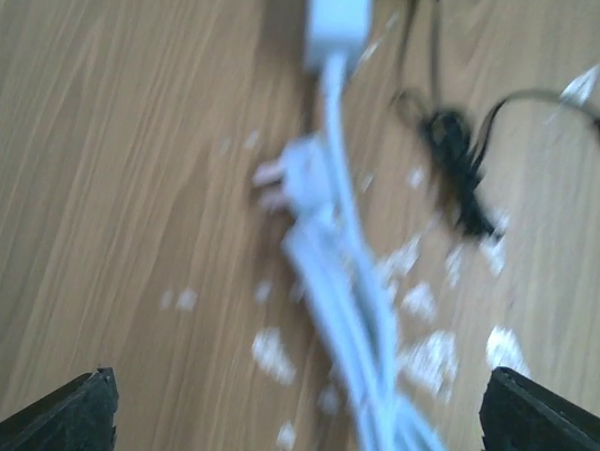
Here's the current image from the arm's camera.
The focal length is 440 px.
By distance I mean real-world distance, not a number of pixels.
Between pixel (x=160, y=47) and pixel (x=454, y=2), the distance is 0.168 metres.
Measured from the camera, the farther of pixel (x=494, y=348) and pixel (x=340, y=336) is pixel (x=494, y=348).
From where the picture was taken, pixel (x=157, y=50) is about 0.243 metres away.
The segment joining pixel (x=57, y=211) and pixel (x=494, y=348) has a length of 0.237 metres.
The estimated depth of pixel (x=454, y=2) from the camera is 0.252 metres.
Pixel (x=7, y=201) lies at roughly 0.227 metres from the camera.
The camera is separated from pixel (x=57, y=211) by 0.227 metres.
